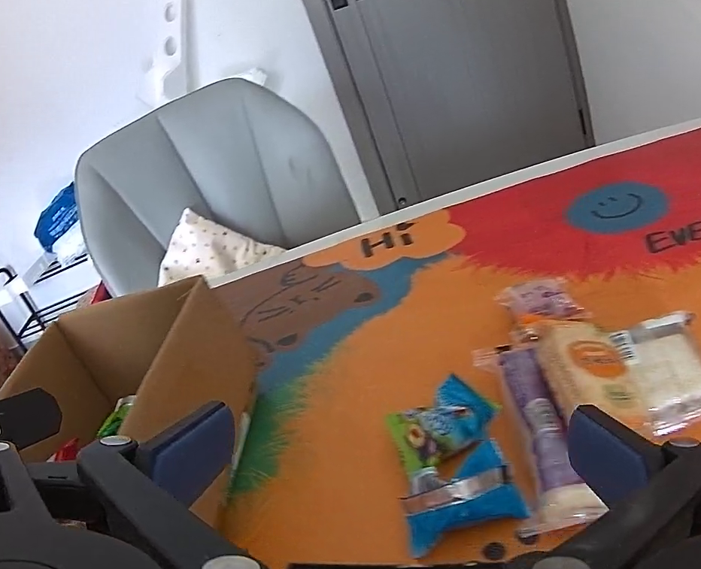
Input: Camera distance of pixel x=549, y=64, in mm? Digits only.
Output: 1812
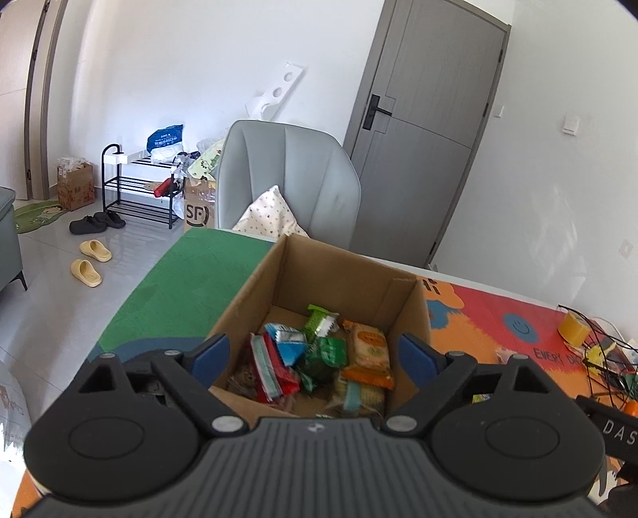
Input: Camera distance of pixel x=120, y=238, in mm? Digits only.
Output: 1594
